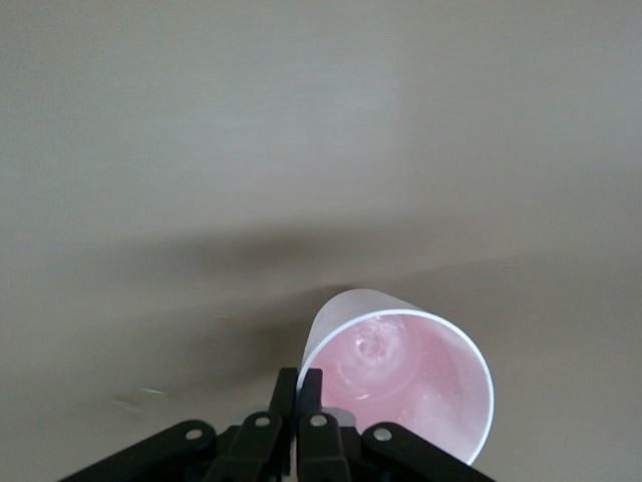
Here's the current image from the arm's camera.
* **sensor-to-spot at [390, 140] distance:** 25.6 cm
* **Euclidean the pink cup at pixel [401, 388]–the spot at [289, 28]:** 22.3 cm
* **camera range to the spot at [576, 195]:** 27.9 cm
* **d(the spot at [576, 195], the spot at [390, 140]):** 14.4 cm
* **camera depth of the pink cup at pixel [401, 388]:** 21.6 cm
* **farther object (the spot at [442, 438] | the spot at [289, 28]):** the spot at [289, 28]
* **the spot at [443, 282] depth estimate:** 27.6 cm
